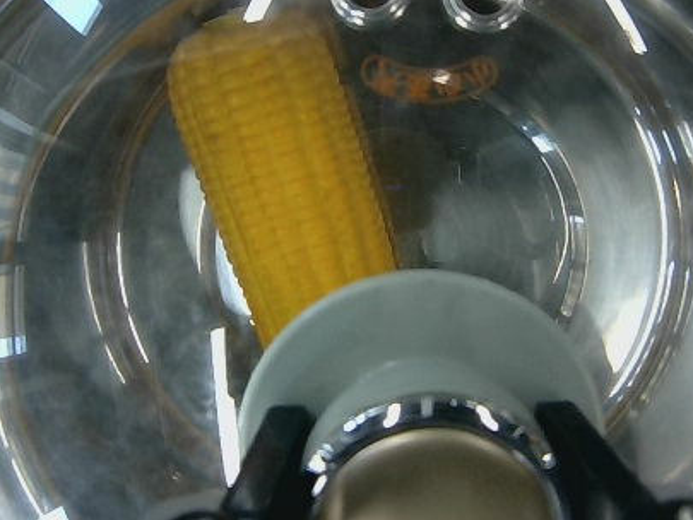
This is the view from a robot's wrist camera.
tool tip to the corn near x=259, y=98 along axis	0.061 m.
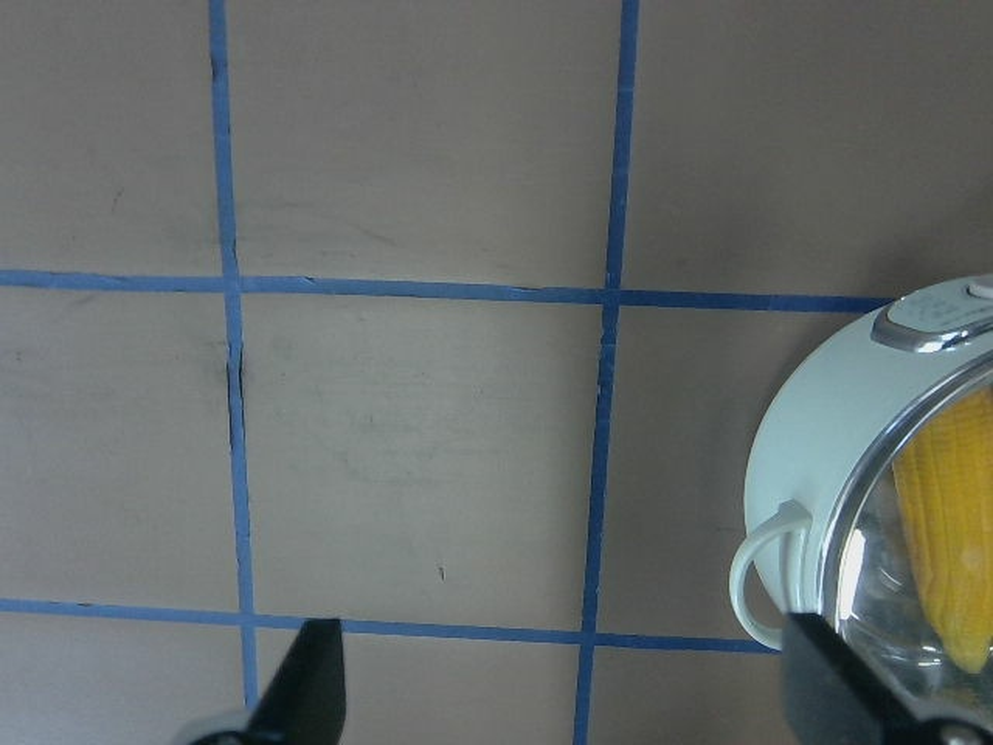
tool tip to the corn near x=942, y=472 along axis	0.208 m.
